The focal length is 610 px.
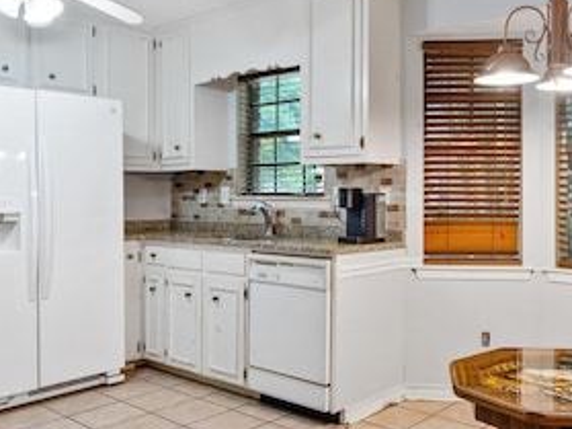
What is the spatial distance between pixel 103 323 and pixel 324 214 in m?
1.57

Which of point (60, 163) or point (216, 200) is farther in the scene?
point (216, 200)

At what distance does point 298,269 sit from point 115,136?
162 cm

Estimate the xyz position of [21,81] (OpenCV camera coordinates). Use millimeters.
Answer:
(-1712, -900, 4408)

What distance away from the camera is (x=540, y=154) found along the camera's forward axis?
3.44 meters

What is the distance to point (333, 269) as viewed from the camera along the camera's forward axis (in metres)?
3.36

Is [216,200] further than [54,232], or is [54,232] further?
[216,200]

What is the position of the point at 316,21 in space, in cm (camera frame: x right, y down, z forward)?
(20, -119, 375)

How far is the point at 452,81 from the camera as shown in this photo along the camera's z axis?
367cm

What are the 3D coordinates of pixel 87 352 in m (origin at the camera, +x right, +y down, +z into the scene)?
(-1.20, 0.85, 4.19)

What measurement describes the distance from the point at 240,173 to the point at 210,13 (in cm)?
120

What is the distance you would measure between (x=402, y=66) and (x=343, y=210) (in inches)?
39.2

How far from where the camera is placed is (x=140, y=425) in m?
3.59

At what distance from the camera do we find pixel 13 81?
4.37 metres

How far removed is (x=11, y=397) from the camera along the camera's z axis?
12.9ft

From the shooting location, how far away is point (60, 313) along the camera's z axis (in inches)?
160

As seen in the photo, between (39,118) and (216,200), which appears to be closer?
(39,118)

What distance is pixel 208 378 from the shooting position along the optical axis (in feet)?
13.8

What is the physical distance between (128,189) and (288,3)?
210cm

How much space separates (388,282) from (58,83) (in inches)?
105

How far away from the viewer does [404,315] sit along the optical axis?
3760 mm
